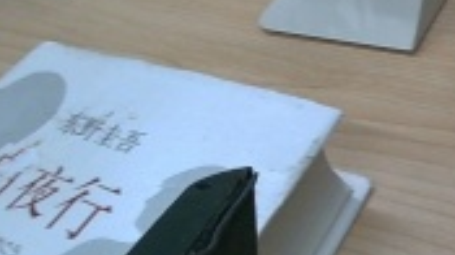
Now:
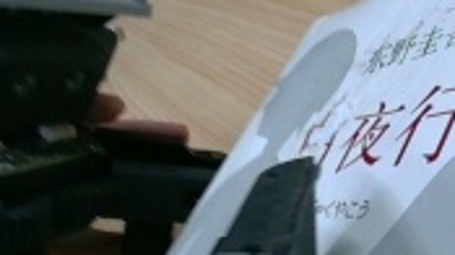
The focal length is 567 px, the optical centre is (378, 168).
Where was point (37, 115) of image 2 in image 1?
out of view
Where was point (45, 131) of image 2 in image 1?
out of view
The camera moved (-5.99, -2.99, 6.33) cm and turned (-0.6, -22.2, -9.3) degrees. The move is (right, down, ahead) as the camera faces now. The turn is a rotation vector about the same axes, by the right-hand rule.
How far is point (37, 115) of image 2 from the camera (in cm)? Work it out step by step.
In image 1: out of view, so can't triangulate
Depth by eye ≈ 18.1 cm
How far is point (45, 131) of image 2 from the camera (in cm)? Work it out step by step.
In image 1: out of view, so can't triangulate
Depth by eye ≈ 18.6 cm
